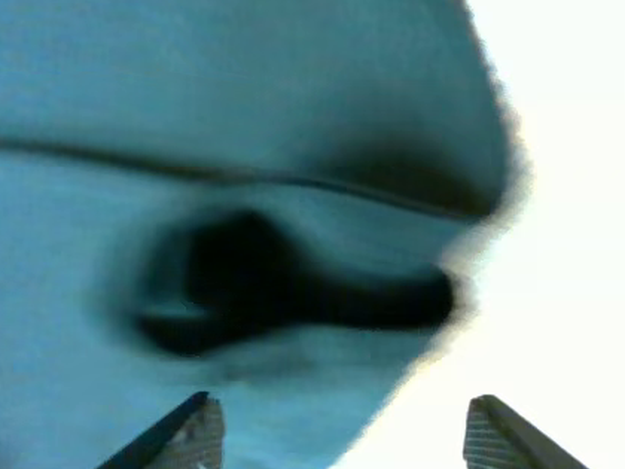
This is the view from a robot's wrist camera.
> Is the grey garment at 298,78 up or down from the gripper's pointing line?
You'd move up.
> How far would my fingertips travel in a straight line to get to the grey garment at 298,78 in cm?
The gap is 10 cm.
